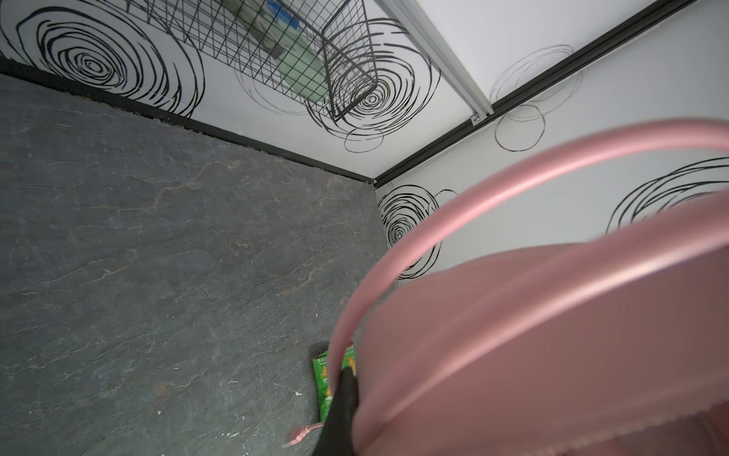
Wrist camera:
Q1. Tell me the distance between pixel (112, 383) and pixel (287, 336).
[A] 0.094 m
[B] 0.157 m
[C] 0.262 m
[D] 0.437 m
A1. [C]

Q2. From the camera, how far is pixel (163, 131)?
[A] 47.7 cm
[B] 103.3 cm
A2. [A]

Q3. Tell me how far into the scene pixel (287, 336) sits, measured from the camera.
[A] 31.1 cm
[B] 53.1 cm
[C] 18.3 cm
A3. [B]

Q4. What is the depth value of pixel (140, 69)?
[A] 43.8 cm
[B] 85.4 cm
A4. [A]

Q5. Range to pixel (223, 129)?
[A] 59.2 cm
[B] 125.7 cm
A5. [A]

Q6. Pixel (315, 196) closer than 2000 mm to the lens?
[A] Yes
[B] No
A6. [A]

